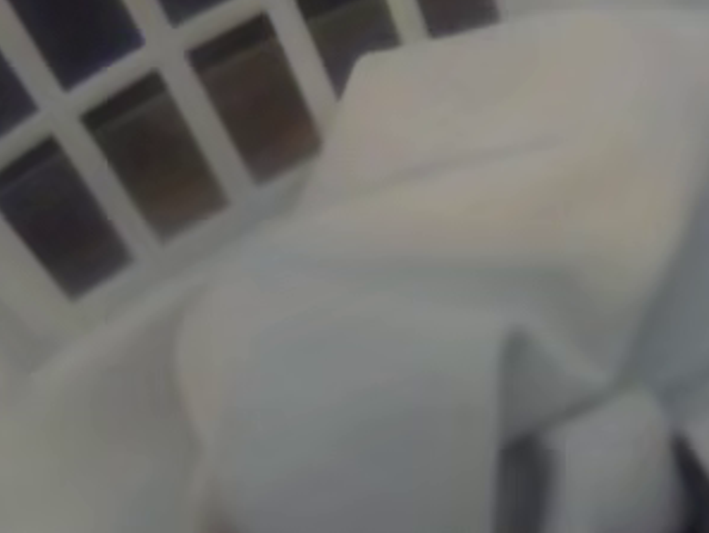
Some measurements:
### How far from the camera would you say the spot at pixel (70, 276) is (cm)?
15.1 cm, roughly.

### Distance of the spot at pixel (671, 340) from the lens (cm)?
It's roughly 14.2 cm from the lens.

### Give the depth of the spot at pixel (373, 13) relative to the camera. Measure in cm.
I'd say 14.9 cm.

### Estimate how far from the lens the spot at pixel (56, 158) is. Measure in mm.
About 139 mm.

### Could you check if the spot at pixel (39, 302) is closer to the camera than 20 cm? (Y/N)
Y

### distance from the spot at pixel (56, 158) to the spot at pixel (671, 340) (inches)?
It comes to 4.5 in.

